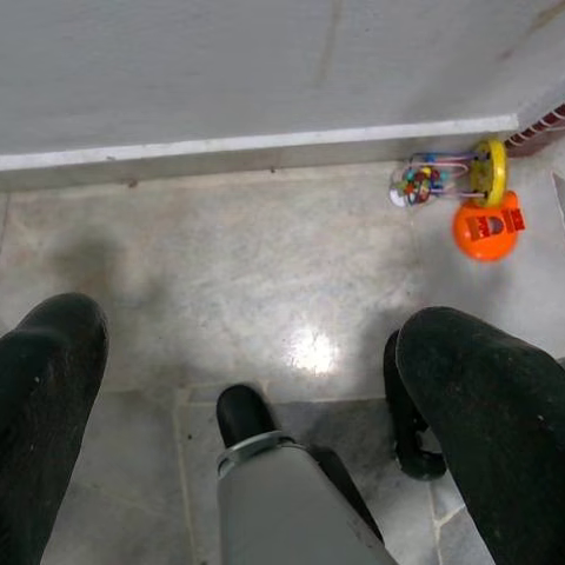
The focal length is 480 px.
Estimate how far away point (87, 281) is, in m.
0.671
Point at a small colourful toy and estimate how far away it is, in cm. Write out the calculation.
Position in the image: (430, 175)
Edge pixels: (394, 173), (506, 173)
Size in pixels = 506 − 394 = 112 px
Real size ≈ 13.9 cm
Depth = focal length × real size / size in pixels = 480 × 13.9 / 112 = 59.6 cm
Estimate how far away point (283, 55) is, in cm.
41.4
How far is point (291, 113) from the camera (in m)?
0.524
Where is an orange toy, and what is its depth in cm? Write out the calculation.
Position in the image: (484, 232)
Edge pixels: (484, 207), (496, 260)
Size in pixels = √((496 − 484)² + (260 − 207)²) = 54 px
Real size ≈ 7.4 cm
Depth = focal length × real size / size in pixels = 480 × 7.4 / 54 = 65.8 cm
